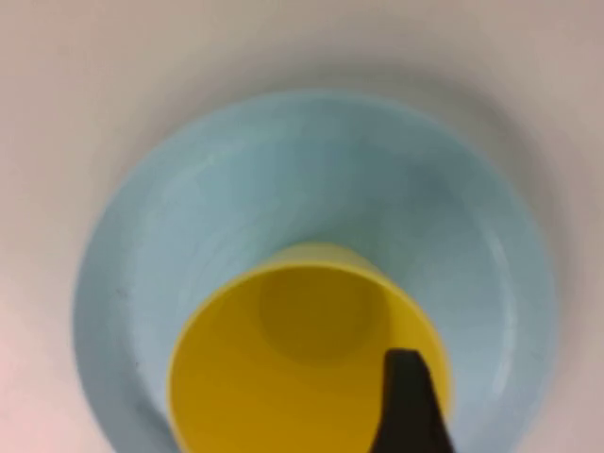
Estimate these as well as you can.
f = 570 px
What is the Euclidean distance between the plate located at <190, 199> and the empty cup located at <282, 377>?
I get 8.5 centimetres.
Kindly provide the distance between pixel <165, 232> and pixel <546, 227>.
Best guess: 16.2 centimetres.
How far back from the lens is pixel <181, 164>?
It's 24.1 centimetres away.
